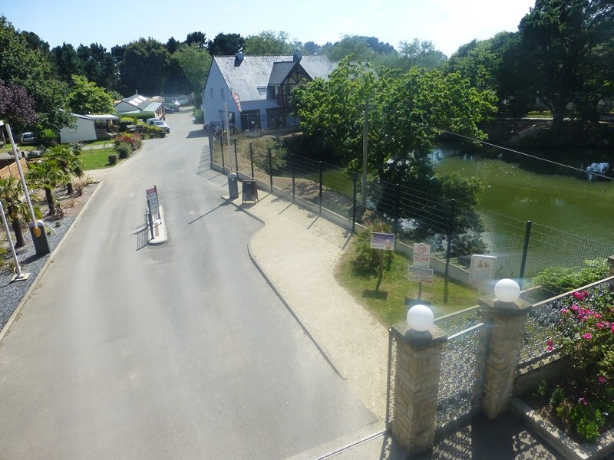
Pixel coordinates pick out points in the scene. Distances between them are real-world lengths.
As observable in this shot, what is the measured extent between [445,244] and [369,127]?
24.8 ft

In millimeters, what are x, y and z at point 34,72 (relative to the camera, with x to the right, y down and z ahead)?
(-20320, -11746, 32281)

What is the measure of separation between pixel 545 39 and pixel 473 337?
3994 centimetres

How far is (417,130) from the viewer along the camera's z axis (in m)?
18.2

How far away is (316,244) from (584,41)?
36061 mm

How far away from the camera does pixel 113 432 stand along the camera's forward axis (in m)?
6.53

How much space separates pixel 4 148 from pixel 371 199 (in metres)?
30.8

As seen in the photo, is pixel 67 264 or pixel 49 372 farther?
pixel 67 264

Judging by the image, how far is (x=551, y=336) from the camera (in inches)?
267

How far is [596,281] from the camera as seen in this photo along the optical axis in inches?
310

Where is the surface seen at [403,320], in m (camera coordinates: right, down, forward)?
(2.05, 1.92, 9.23)

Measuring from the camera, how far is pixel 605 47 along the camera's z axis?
116ft

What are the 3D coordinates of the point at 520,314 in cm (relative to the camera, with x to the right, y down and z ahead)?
(284, 113, 576)

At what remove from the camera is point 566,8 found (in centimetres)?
3634

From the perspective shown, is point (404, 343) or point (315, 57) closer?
point (404, 343)

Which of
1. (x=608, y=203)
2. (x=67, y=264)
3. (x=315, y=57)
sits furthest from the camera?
(x=315, y=57)

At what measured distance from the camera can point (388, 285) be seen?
35.7 ft

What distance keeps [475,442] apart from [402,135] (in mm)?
14489

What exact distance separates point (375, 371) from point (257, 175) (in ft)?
51.7

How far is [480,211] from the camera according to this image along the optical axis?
19500mm

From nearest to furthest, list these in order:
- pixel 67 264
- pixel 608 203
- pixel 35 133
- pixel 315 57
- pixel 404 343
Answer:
pixel 404 343, pixel 67 264, pixel 608 203, pixel 35 133, pixel 315 57

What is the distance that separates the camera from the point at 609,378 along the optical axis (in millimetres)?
6520

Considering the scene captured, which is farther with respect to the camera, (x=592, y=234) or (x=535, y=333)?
(x=592, y=234)
